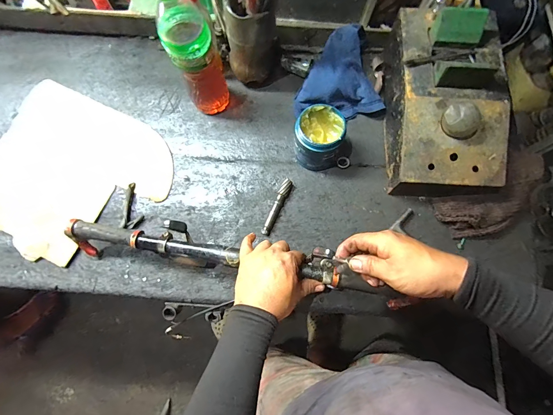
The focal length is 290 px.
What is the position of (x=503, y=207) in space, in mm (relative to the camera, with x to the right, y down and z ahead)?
(430, 0, 557)

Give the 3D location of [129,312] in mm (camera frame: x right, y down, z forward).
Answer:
(-664, 474, 1326)

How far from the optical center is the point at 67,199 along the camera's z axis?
1.957 ft

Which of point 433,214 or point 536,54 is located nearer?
point 433,214

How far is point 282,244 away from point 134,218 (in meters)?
0.317

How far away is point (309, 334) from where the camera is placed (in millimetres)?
1256

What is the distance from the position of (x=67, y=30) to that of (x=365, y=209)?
81.5 centimetres

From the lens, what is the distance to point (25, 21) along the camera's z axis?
70.6 centimetres

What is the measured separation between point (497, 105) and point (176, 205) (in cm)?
61.8

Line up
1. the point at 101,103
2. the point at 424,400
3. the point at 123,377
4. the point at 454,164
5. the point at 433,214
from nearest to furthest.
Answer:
the point at 424,400 < the point at 454,164 < the point at 433,214 < the point at 101,103 < the point at 123,377

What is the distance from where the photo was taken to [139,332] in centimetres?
132.0

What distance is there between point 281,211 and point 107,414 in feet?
4.289

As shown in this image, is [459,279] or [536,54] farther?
[536,54]

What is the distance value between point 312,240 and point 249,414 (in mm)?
309

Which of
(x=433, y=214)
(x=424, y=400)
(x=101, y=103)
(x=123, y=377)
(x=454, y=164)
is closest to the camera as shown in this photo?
(x=424, y=400)

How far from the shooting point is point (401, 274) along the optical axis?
14.23 inches

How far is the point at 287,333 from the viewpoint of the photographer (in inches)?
48.89

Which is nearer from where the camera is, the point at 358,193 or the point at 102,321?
the point at 358,193

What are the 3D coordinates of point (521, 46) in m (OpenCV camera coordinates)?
(1.090, -0.714, 1.305)

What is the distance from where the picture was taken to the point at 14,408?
1.189 metres

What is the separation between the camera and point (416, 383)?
1.165 feet

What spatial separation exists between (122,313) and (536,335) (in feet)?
4.688

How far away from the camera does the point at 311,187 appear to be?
1.961ft
